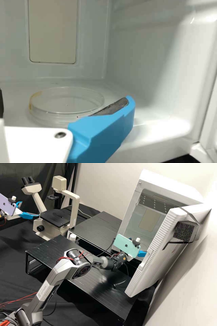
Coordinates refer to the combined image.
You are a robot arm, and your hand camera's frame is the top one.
The distance between the lens and the surface at column 35, row 74 is 320 mm.
Between the surface at column 2, row 57 and the surface at column 106, row 45, the object deeper in the scene is the surface at column 106, row 45.
The depth of the surface at column 16, row 74 is 306 mm.
The distance from the surface at column 16, row 74 to the surface at column 2, row 57 is 38 mm.
